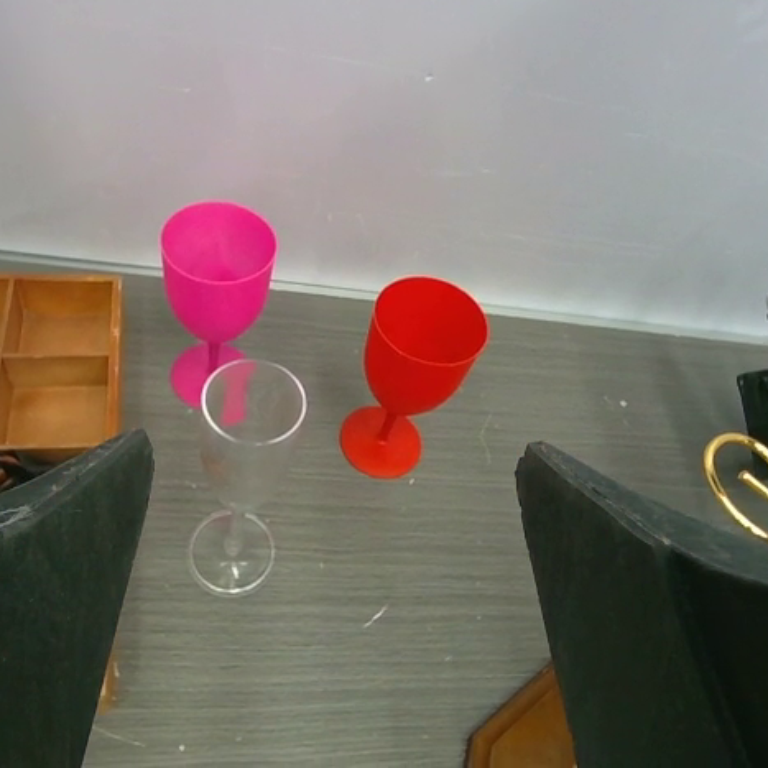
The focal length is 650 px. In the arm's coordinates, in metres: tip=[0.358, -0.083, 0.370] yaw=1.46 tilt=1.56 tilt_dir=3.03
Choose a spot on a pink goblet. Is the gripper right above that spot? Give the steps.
Pink goblet: at (216, 245)
Where the gripper would land: (231, 734)
Offset right in the picture ≈ -0.055 m
Offset up in the picture ≈ 0.318 m
Picture right, in the arm's axes = (cos(yaw), sin(yaw)) = (cos(1.46), sin(1.46)) = (0.111, 0.994)
Picture up, in the arm's axes = (-sin(yaw), cos(yaw)) = (-0.994, 0.111)
Move = offset right × picture right + offset up × picture up = -0.055 × (0.111, 0.994) + 0.318 × (-0.994, 0.111) = (-0.322, -0.019) m
Target = tip + move = (0.358, -0.083) + (-0.322, -0.019) = (0.036, -0.102) m
Distance to move = √((-0.322)² + (-0.019)²) = 0.323 m
Lined up (within 0.02 m)? 0.323 ≥ 0.02, so no
